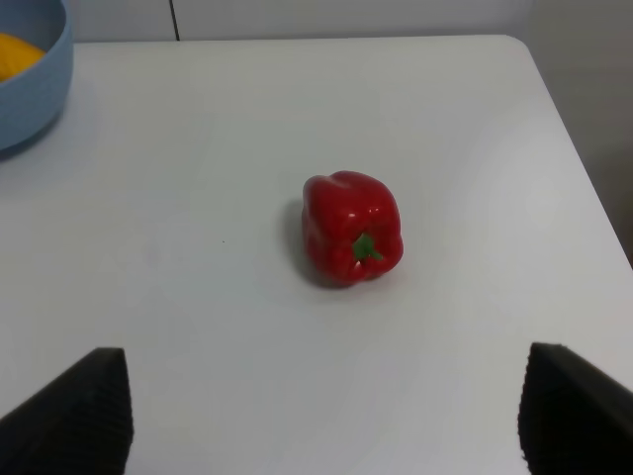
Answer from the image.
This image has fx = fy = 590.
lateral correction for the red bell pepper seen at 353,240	right
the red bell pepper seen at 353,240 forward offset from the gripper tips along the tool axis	0.305 meters
